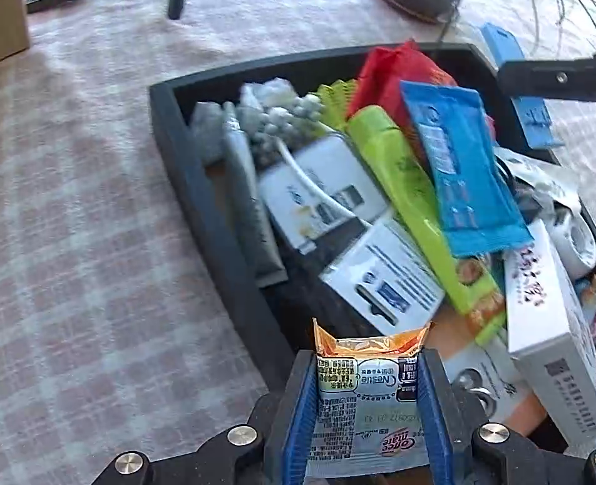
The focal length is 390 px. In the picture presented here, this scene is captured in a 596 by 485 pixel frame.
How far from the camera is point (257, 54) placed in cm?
29.7

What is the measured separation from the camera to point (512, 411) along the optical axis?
0.189 meters

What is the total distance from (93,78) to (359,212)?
22.8cm

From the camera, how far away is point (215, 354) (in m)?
0.208

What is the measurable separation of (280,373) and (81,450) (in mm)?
124

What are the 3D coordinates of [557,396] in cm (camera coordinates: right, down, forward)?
(13.9, 8.5, 16.4)

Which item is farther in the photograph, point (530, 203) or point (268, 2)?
point (268, 2)

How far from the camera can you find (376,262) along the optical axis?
188 mm

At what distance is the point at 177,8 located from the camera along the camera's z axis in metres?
0.286

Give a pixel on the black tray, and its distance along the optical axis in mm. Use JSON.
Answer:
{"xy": [225, 237], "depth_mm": 188}

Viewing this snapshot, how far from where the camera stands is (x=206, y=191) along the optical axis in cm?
19.4

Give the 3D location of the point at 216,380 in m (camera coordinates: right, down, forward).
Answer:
(-0.047, 0.075, 0.203)

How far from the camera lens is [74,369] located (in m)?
0.180

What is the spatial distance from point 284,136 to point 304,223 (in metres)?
0.055

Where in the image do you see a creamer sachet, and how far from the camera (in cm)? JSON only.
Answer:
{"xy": [369, 409], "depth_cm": 10.7}

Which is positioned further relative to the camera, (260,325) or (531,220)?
(531,220)

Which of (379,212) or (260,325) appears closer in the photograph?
(260,325)

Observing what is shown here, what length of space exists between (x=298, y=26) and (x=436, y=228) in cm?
24.7

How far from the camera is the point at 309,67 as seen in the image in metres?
0.253
